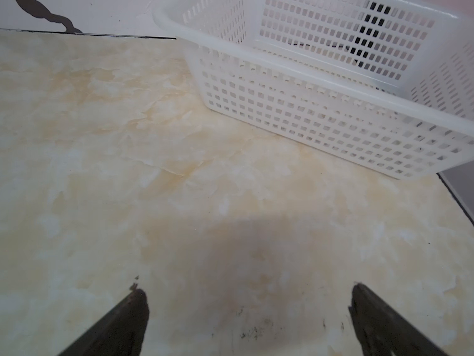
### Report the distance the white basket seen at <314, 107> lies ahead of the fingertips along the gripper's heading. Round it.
15 cm

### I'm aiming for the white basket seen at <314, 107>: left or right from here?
Right

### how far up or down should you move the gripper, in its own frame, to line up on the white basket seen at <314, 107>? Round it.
Up: 6 cm

